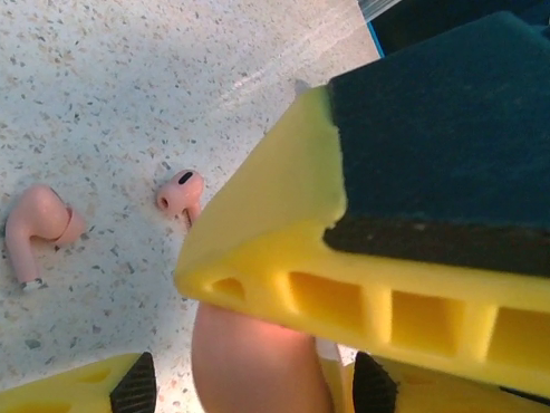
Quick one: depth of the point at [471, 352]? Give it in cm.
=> ~5.1 centimeters
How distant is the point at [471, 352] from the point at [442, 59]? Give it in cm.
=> ~3.9 centimeters
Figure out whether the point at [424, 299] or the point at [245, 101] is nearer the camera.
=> the point at [424, 299]
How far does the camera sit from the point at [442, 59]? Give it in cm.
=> ~6.3 centimeters
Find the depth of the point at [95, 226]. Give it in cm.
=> ~15.5 centimeters
